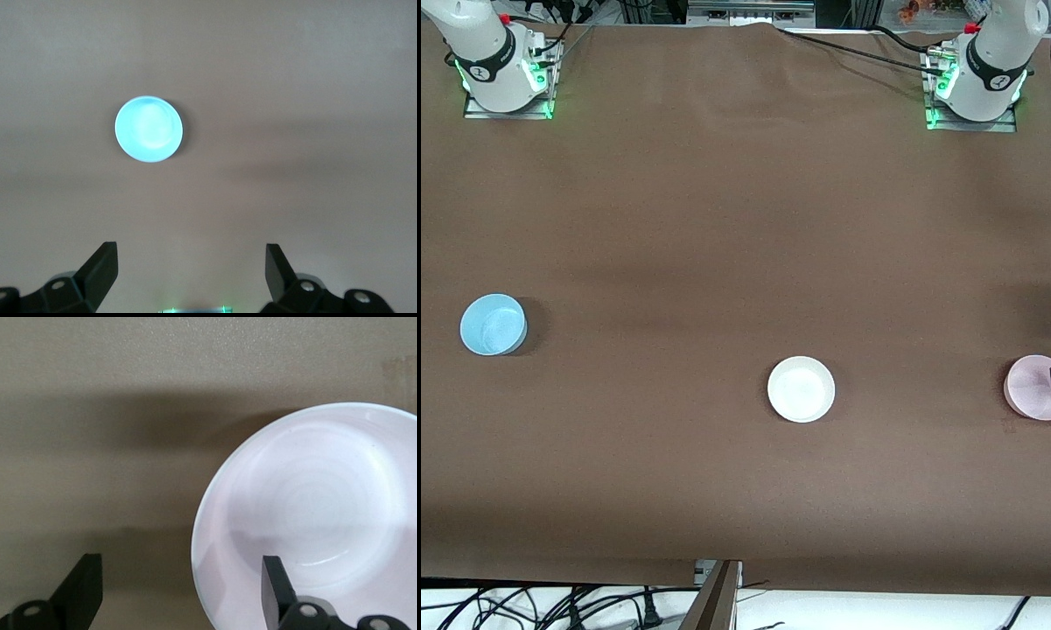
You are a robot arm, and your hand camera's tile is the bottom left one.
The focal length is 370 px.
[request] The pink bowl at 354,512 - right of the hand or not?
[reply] Yep
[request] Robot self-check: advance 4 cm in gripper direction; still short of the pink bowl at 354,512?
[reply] Nope
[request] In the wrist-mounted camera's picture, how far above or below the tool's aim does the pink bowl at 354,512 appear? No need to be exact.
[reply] Up by 2 cm
